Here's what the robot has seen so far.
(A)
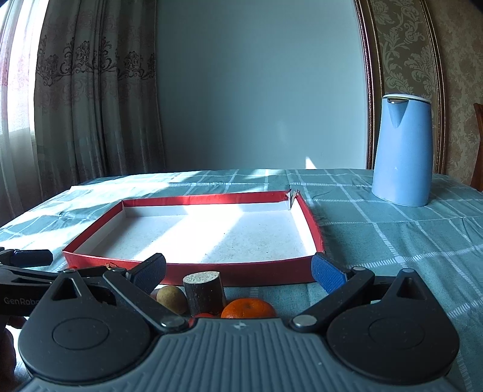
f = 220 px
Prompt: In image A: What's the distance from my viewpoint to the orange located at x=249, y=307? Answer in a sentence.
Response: It's 155 millimeters away.

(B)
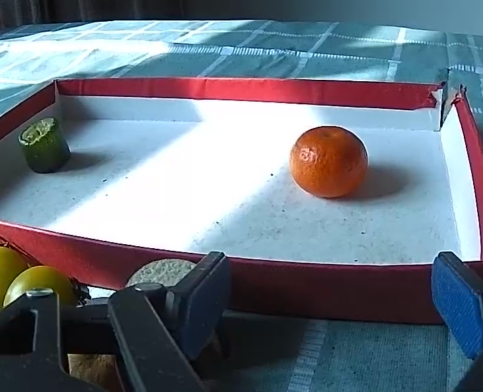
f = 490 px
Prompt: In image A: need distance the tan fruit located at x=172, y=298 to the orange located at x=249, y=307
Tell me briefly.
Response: Estimated: 70 millimeters.

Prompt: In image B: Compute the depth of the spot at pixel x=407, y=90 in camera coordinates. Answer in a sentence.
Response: That's 323 millimeters.

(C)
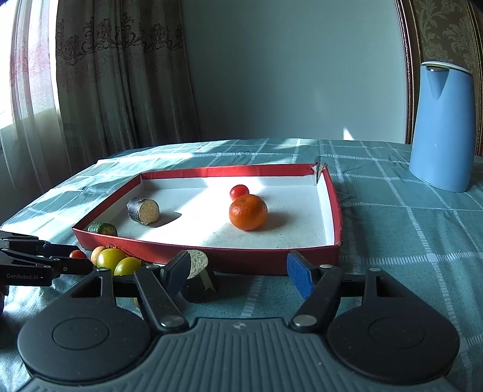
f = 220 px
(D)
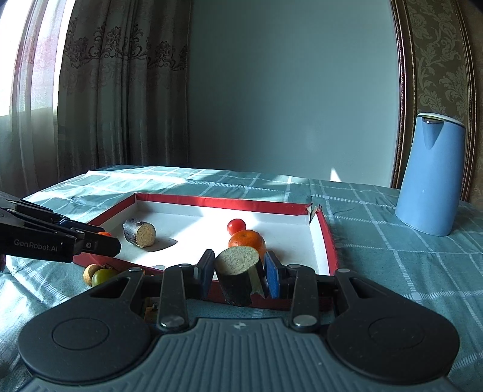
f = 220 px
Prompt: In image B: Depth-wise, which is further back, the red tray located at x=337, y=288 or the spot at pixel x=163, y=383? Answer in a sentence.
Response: The red tray located at x=337, y=288 is deeper.

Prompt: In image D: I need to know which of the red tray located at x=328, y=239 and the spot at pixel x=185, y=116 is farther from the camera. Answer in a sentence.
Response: The farther one is the spot at pixel x=185, y=116.

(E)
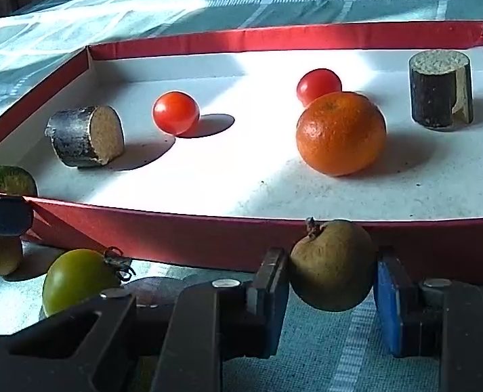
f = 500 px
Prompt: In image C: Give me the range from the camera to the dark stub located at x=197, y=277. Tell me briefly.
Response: 163 millimeters from the camera.

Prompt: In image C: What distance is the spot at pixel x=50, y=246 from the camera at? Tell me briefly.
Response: Maybe 201 millimeters.

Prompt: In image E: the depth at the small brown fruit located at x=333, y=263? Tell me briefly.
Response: Looks like 134 millimeters.

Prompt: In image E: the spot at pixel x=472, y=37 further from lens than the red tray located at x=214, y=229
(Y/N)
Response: Y.

